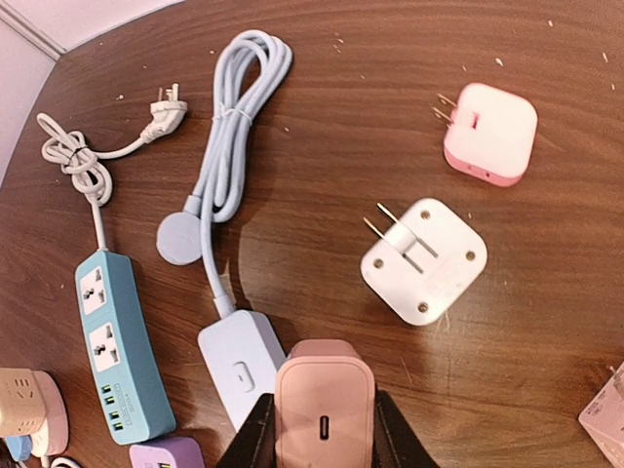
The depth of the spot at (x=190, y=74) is 31 cm.
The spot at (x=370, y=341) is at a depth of 19 cm.
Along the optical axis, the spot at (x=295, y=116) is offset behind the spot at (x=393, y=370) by 7 cm.
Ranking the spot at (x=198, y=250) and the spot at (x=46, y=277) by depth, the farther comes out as the spot at (x=46, y=277).
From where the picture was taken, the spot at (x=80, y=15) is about 42 cm away.
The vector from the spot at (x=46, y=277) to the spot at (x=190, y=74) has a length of 29 cm.
